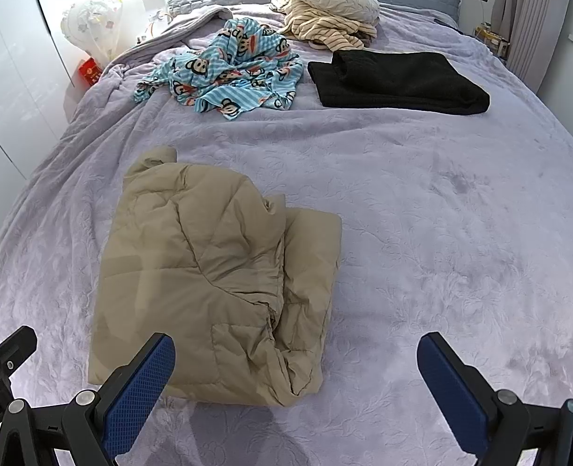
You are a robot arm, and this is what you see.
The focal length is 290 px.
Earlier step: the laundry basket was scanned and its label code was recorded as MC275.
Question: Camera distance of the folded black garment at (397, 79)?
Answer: about 66.0 cm

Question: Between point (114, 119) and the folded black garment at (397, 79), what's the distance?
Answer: about 79.8 cm

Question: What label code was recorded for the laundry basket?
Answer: MC275

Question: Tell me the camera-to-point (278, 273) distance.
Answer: about 33.2 cm

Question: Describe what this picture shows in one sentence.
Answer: A two-fingered gripper is held over a bed with a pale greyish-lilac sheet, where an olive-brown garment lies in front and other clothes are gathered towards the far end.

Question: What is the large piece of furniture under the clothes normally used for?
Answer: Sleeping or resting on

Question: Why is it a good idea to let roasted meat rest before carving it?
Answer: Resting helps the meat keep its juices when it is cut.

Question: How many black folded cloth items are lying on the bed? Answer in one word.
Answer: One

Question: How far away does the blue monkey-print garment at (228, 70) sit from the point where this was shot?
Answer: about 68.9 cm

